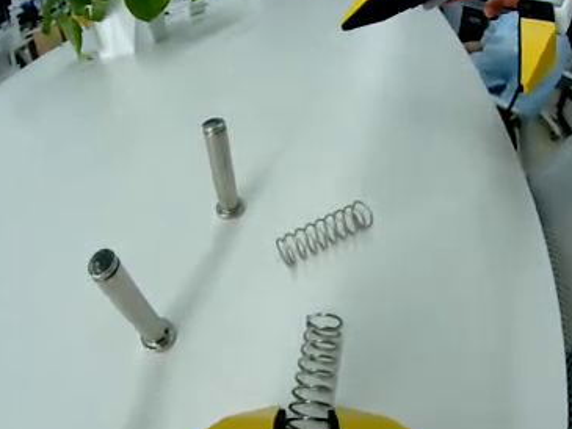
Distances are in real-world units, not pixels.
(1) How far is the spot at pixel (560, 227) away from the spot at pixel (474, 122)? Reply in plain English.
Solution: Close to 14 centimeters.
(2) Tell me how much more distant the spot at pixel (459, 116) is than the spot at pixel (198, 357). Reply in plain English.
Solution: 16 centimeters farther.
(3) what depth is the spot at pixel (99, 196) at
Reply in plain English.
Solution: The spot at pixel (99, 196) sits about 21 centimeters away.
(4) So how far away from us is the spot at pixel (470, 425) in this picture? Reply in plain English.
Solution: The spot at pixel (470, 425) sits about 10 centimeters away.
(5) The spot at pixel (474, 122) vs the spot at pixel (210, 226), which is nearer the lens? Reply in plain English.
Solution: Going with the spot at pixel (210, 226).
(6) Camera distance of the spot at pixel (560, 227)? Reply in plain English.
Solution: The spot at pixel (560, 227) sits about 18 centimeters away.
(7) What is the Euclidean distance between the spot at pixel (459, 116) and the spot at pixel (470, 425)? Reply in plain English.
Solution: Straight line: 28 centimeters.
